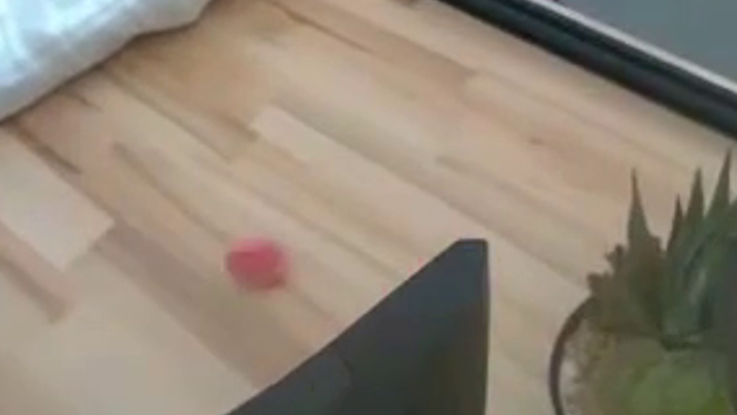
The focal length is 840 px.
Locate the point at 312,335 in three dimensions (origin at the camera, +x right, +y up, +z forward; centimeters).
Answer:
(-2.7, -7.0, 48.9)

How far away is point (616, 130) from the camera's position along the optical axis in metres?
0.508

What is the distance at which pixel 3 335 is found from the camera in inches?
21.24

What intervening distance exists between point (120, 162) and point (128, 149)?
0.010m

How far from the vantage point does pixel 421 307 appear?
8.5 centimetres

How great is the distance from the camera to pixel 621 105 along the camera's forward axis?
51.6cm

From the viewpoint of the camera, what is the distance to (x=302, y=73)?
59.4cm

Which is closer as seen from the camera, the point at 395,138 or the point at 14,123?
the point at 395,138

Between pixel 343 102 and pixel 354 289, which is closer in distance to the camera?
pixel 354 289

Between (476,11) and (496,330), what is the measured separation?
23.8 cm

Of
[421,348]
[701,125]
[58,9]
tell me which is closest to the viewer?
[421,348]

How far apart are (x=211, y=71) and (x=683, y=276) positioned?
383mm

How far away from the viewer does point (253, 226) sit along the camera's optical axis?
21.12 inches

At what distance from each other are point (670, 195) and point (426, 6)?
0.231m

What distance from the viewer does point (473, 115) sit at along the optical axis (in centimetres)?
54.0

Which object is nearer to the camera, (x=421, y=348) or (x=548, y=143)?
(x=421, y=348)

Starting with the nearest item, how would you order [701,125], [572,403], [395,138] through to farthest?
[572,403]
[701,125]
[395,138]

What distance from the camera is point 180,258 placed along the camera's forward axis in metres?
0.538

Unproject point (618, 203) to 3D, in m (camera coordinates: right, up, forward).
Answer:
(0.148, 0.002, 0.481)

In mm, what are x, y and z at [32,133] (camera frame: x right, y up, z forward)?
(-222, 53, 622)

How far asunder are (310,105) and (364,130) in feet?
0.151

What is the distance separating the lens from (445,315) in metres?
0.082

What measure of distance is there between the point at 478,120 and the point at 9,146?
31.9 cm
